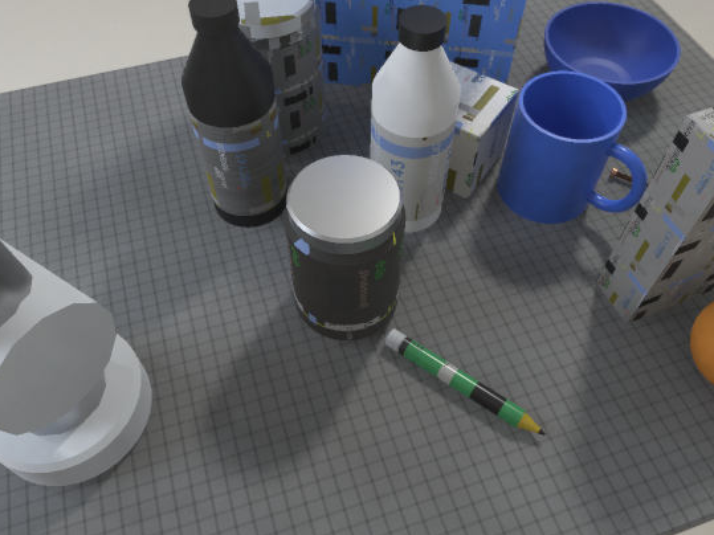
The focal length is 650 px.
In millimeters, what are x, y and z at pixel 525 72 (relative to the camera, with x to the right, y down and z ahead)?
(168, -195, 650)

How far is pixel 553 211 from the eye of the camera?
0.526 meters

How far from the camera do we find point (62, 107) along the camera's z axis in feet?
2.030

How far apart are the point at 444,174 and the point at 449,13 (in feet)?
0.524

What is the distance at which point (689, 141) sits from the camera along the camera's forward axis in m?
0.370

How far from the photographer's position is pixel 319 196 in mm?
397

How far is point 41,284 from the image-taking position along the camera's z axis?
33.1 centimetres

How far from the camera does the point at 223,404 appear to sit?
448mm

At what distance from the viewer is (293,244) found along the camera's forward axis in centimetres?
40.3

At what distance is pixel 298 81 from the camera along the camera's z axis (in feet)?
1.689

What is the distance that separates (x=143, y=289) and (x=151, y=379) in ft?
0.256

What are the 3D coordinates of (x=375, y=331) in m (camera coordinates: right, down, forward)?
(0.013, 0.047, 0.473)

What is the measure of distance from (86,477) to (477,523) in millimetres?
247

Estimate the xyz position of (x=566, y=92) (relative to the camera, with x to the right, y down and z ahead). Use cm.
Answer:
(16.7, -14.0, 52.1)

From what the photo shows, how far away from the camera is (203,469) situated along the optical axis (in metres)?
0.422
